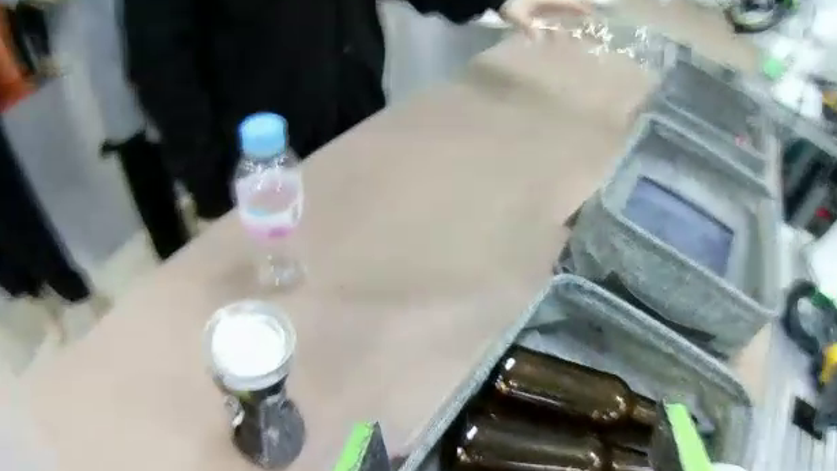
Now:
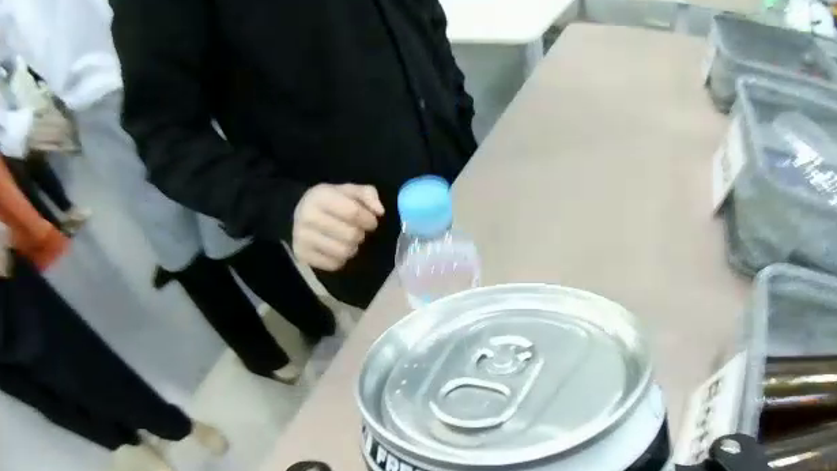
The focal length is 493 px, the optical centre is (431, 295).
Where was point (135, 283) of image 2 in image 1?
[86, 146]
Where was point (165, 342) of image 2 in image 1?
[92, 208]
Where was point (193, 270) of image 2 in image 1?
[131, 147]
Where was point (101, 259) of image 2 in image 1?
[59, 115]
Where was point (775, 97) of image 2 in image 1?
[681, 141]
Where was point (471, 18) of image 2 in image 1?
out of view
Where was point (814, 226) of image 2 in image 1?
[636, 257]
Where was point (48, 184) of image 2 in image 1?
[33, 31]
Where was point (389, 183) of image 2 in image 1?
[300, 114]
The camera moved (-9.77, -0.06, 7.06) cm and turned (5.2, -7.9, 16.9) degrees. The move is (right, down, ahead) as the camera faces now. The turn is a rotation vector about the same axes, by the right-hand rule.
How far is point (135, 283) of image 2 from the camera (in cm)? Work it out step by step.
Match in image 1: (86, 146)
Lens distortion: too large to triangulate
Estimated depth ≈ 200.3 cm
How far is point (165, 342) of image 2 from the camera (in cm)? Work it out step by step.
Match in image 1: (92, 208)
Lens distortion: too large to triangulate
Estimated depth ≈ 171.0 cm
